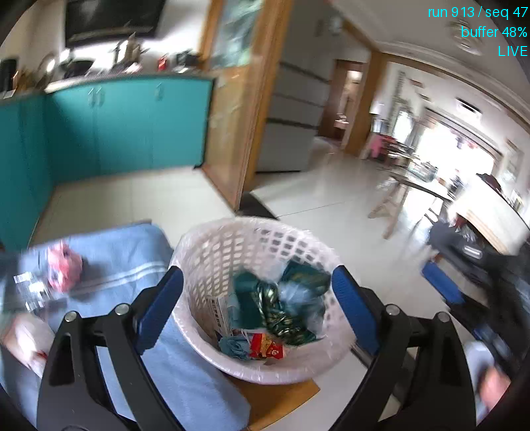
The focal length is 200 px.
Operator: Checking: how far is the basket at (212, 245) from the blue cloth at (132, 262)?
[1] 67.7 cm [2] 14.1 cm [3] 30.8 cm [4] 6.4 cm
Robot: 2
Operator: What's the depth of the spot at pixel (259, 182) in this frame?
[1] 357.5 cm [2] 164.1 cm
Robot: 2
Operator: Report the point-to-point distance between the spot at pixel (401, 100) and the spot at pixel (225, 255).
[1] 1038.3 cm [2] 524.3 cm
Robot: 2
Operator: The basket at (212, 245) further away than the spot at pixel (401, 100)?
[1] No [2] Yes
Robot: 1
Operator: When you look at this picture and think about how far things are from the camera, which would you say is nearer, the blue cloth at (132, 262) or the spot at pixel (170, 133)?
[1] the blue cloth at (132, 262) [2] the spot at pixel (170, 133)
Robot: 1
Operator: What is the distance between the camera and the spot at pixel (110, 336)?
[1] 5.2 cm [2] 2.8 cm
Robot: 1
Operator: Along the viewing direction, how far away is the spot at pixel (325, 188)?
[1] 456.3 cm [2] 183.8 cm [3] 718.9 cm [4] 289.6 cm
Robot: 2
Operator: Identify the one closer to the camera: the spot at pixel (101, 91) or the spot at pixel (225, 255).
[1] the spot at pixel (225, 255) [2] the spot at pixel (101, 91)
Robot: 1
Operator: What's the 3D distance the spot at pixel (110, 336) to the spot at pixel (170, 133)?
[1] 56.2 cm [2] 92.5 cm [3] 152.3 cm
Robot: 3
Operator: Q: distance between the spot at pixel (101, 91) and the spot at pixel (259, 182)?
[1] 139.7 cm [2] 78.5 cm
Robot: 1
